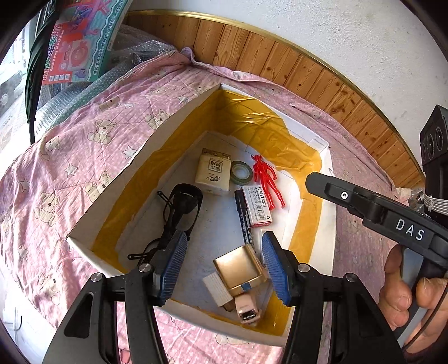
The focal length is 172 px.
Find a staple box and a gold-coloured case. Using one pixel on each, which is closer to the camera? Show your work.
Staple box: pixel (256, 205), depth ≈ 28.9 cm
Gold-coloured case: pixel (238, 269), depth ≈ 18.7 cm
Compare the depths: 18.7 < 28.9
Closer: gold-coloured case
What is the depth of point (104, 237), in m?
0.141
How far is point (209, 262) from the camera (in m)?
0.227
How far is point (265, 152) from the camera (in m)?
0.339
